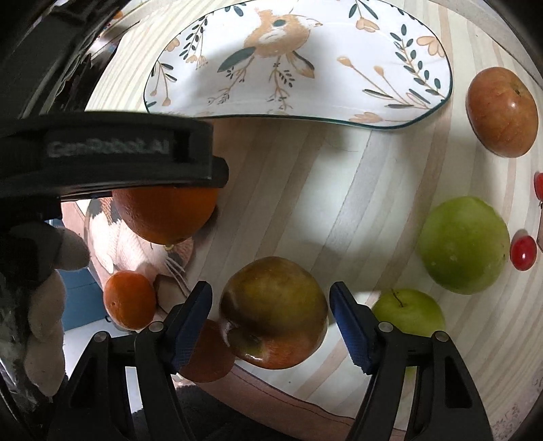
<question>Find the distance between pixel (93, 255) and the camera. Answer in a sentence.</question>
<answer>It's roughly 248 mm from the lens.</answer>
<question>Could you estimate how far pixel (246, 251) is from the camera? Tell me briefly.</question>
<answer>Depth: 154 mm.</answer>
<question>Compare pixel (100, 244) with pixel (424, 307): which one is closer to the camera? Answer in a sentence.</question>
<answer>Pretty sure it's pixel (424, 307).</answer>
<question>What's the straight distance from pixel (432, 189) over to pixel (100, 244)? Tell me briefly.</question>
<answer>Best guess: 384 mm.</answer>
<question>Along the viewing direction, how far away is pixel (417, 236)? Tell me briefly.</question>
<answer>114 mm or so.</answer>
